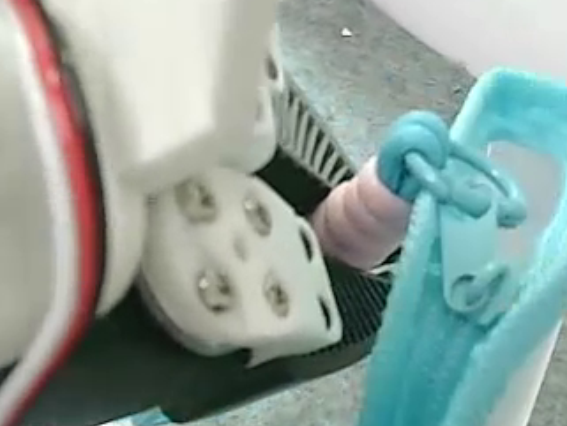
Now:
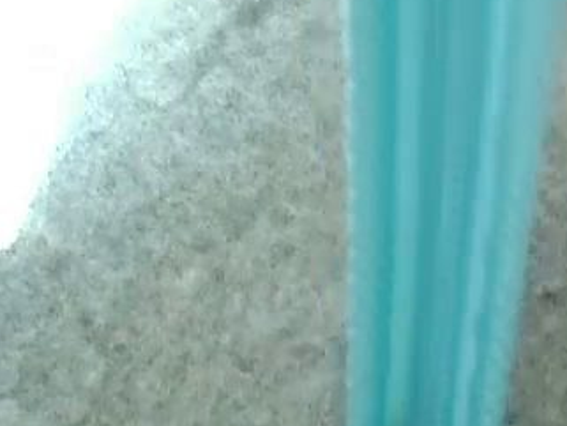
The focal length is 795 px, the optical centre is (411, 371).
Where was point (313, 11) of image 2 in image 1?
hidden
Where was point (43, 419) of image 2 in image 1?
out of view
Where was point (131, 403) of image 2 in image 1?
out of view
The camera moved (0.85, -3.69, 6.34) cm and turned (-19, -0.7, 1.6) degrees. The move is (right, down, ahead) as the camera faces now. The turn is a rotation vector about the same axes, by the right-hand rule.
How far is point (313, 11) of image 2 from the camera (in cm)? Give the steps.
Match in image 1: hidden, so can't triangulate
Depth ≈ 33.5 cm
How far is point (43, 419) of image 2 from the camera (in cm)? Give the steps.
Match in image 1: out of view, so can't triangulate
Depth ≈ 26.3 cm
